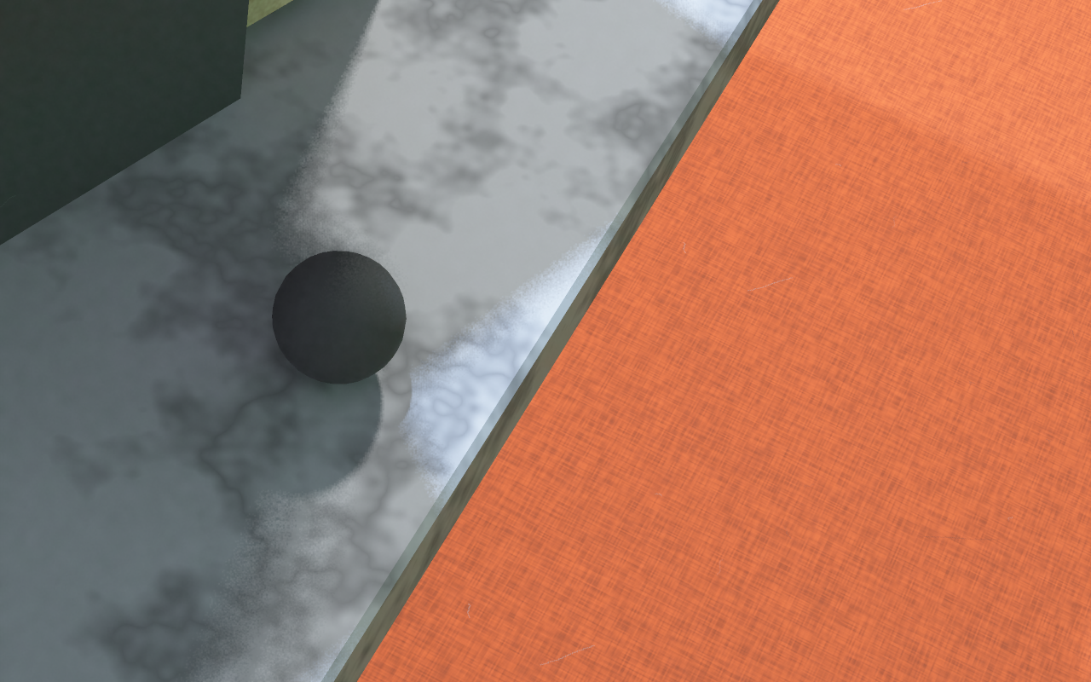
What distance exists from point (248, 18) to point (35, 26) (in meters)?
0.099

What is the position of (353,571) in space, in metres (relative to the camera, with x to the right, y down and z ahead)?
(-0.043, 0.052, 0.473)

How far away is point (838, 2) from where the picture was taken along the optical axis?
5.224ft

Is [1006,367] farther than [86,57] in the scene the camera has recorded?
Yes

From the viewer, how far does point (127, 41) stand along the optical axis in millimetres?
497

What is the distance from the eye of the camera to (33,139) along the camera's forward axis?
493 millimetres

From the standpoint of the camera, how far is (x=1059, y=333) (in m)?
1.426

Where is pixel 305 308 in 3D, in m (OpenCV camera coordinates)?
(-0.055, -0.007, 0.482)

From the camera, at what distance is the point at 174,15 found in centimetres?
50.5

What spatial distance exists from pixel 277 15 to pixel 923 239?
3.097 feet

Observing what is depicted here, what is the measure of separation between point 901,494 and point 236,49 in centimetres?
85.7

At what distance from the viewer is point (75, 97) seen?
1.626 feet

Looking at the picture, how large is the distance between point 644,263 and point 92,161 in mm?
899

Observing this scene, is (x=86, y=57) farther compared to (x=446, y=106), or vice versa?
(x=446, y=106)

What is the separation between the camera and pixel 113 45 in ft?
1.621

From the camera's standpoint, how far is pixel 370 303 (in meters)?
0.483

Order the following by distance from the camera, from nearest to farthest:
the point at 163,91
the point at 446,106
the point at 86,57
1. the point at 86,57
2. the point at 163,91
3. the point at 446,106

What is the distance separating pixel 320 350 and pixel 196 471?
3.9 centimetres

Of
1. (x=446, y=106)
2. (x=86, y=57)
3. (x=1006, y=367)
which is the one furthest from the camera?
(x=1006, y=367)

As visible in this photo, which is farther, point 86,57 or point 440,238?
point 440,238

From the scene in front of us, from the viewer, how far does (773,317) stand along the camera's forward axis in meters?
1.391

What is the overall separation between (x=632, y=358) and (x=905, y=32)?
1.315 feet

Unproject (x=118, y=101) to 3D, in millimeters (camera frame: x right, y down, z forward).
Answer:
(-103, -58, 511)
